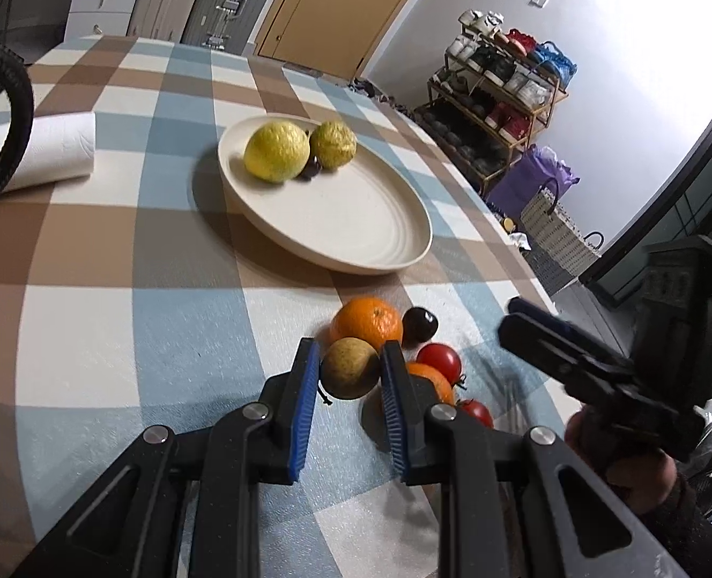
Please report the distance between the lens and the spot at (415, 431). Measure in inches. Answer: 2.9 inches from the camera.
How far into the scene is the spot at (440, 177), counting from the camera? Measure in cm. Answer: It's 48.6 centimeters away.
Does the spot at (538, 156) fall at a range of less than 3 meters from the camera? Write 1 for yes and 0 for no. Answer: 1
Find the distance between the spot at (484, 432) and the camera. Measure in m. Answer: It's 0.069 meters away.
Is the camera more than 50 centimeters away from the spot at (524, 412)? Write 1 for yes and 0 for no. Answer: 0
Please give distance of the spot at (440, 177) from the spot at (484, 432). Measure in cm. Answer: Looks like 47.8 centimeters.
